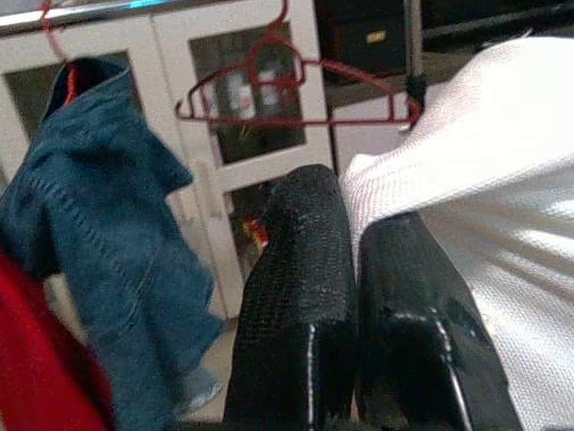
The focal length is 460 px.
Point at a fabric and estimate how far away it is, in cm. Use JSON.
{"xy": [84, 212], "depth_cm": 41.7}
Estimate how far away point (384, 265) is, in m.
0.065
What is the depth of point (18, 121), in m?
0.911
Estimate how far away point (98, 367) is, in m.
0.426
